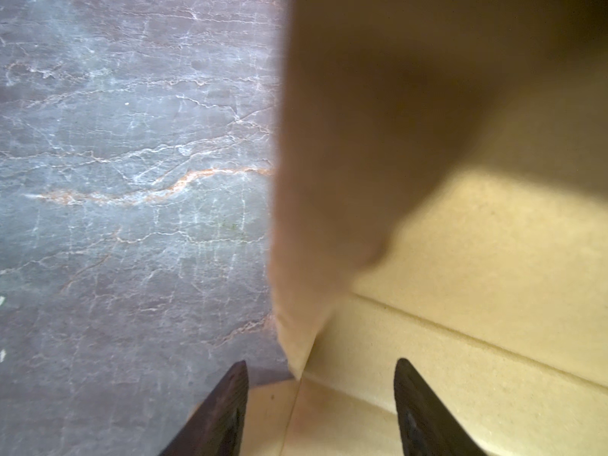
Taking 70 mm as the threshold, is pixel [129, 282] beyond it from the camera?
Yes
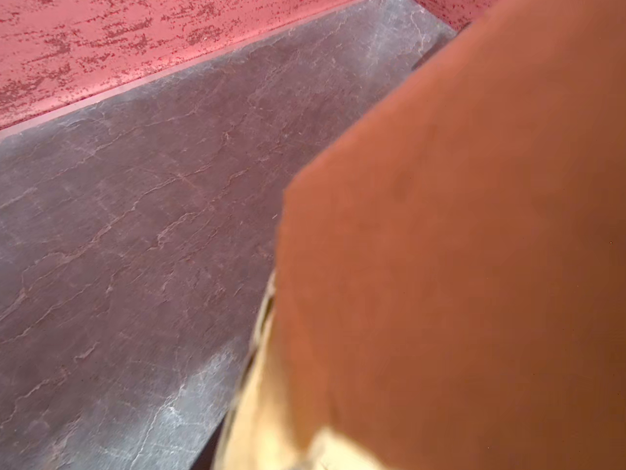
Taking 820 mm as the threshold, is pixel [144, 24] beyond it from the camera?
No
